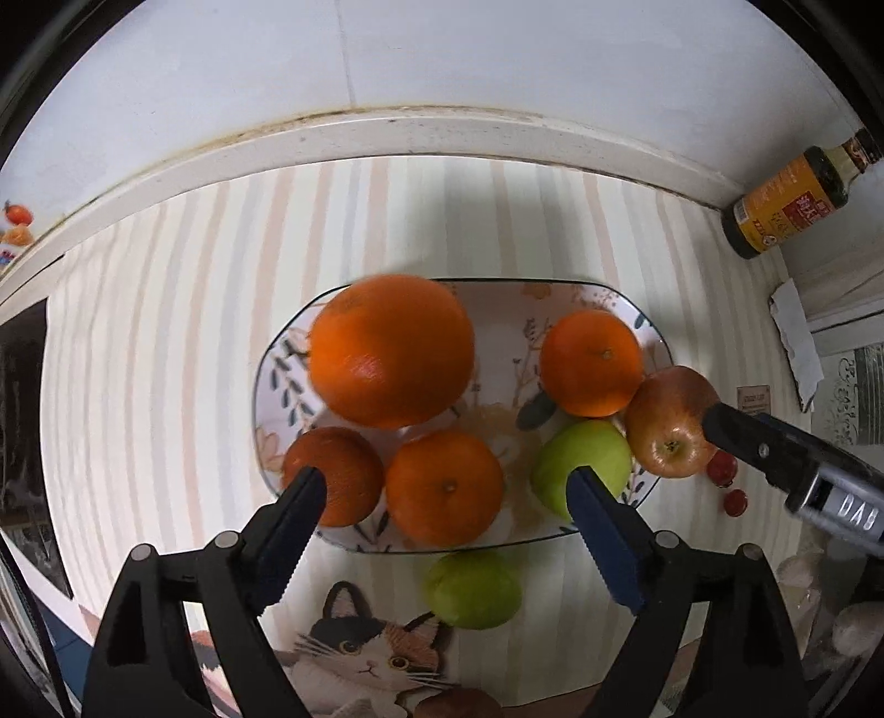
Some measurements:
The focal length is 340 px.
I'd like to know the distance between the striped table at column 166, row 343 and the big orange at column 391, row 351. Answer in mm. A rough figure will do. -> 208 millimeters.
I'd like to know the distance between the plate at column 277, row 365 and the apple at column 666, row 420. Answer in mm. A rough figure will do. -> 217 millimeters.
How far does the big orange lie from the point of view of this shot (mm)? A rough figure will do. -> 135 millimeters.
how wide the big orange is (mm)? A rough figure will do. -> 76 millimeters.
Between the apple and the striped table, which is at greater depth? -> The striped table.
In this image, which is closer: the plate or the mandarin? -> The mandarin.
